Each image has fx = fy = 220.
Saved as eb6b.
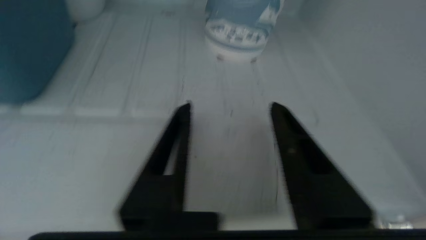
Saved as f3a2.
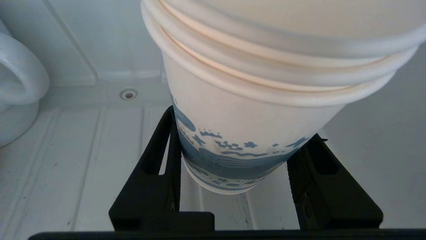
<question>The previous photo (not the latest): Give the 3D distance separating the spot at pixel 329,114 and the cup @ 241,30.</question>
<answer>9 cm or so.</answer>
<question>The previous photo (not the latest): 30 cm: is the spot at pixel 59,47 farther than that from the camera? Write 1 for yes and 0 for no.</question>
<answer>0</answer>
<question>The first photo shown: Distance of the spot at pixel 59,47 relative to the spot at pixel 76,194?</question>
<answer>They're about 10 cm apart.</answer>
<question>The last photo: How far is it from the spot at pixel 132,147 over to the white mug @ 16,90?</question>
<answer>Close to 7 cm.</answer>
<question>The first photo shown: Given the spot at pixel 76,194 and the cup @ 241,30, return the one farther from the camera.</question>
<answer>The cup @ 241,30, it's more distant.</answer>
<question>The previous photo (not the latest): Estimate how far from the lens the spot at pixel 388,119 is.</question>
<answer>15 cm from the camera.</answer>
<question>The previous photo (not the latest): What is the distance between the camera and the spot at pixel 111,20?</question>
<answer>The spot at pixel 111,20 sits about 19 cm away.</answer>
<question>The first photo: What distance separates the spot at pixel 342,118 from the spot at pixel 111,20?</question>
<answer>Around 20 cm.</answer>
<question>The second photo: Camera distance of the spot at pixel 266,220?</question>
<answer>It's 13 cm away.</answer>
